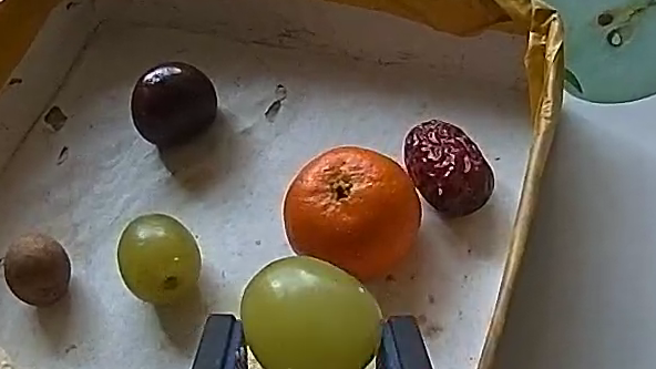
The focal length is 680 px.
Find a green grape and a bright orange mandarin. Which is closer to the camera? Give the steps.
Green grape: at (309, 319), depth ≈ 11.1 cm
Bright orange mandarin: at (352, 209), depth ≈ 16.8 cm
Compare the depths: 11.1 < 16.8
Closer: green grape
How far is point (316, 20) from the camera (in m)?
0.23
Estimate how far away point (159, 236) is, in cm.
18.6
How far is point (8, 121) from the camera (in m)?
0.24
